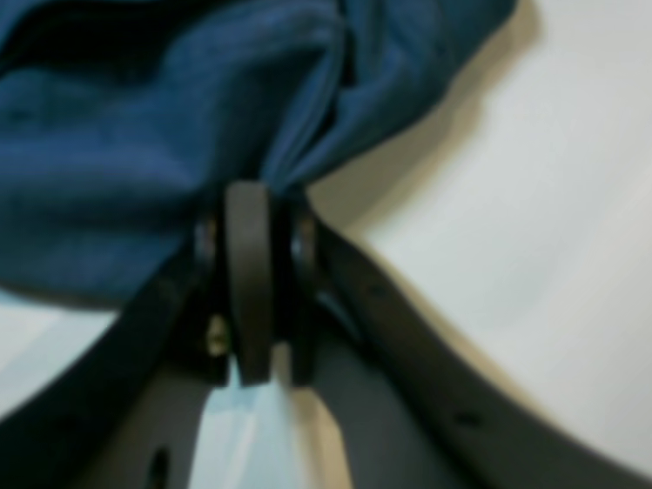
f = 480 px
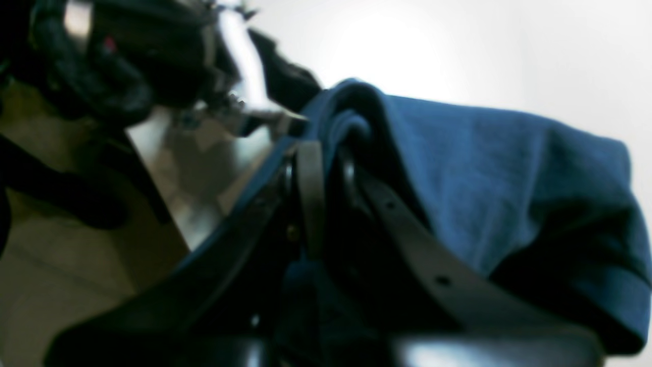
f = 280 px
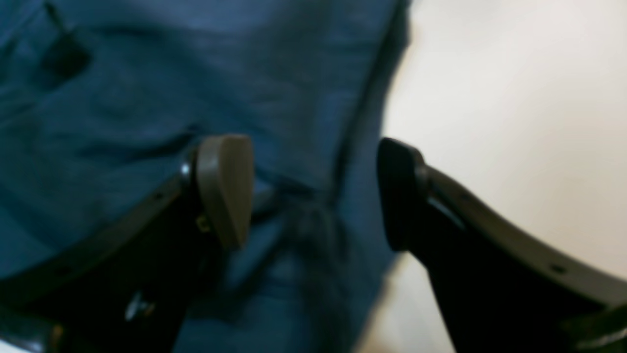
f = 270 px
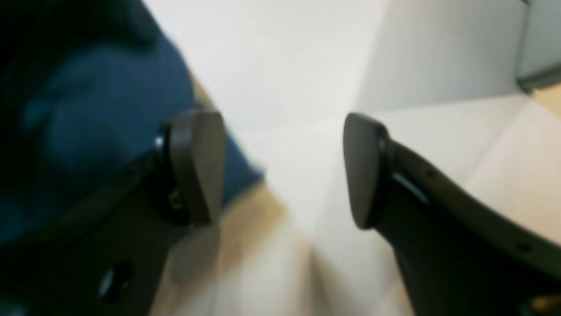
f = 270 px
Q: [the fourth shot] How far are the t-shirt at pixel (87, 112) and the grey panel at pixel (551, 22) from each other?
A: Roughly 0.397 m.
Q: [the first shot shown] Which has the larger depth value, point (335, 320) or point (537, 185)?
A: Looks like point (537, 185).
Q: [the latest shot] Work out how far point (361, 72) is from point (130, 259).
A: approx 0.231 m
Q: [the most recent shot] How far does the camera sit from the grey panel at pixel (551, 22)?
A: Maybe 0.244 m.
